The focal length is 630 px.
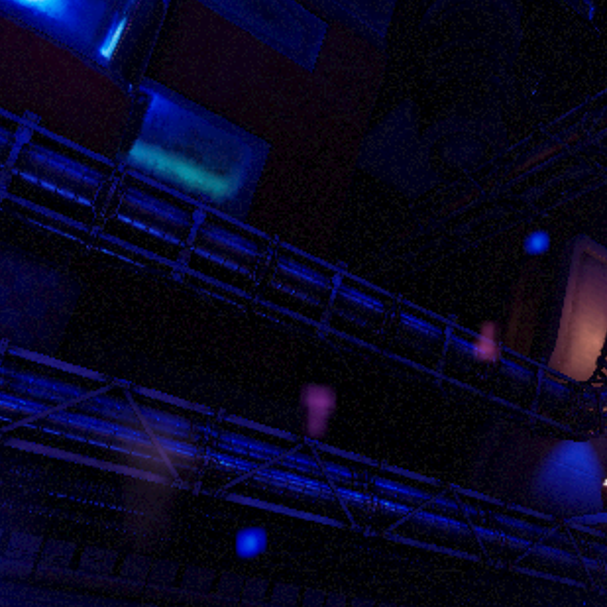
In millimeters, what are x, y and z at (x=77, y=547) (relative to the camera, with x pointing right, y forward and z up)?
(-5419, 16176, -6111)

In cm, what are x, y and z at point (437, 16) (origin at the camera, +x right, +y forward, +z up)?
(1000, 4666, 2033)

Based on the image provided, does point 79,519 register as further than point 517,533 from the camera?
No

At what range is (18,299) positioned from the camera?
66.1ft

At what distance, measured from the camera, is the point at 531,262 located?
4183 centimetres

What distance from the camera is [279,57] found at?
116 ft

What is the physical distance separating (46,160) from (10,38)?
4.97 m

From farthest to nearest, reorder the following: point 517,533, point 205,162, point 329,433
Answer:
point 329,433 → point 205,162 → point 517,533

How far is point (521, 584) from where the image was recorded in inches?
818

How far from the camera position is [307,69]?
118 feet

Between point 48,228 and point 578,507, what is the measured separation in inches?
1196

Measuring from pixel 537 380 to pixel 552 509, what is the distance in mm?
12250

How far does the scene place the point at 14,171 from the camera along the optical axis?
20.0 meters

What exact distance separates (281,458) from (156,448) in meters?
3.18

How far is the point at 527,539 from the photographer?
20.6 metres

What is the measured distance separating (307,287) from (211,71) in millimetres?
16160

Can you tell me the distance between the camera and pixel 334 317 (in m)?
23.1

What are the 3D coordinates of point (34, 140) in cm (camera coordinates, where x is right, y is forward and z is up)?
(-745, 2045, 450)

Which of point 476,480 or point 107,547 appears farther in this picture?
point 476,480

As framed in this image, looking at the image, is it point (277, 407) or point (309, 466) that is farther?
point (277, 407)

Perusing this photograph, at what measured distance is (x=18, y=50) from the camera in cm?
2245

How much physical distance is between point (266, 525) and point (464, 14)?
131 ft

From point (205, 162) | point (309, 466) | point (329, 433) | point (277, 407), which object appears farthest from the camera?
point (329, 433)
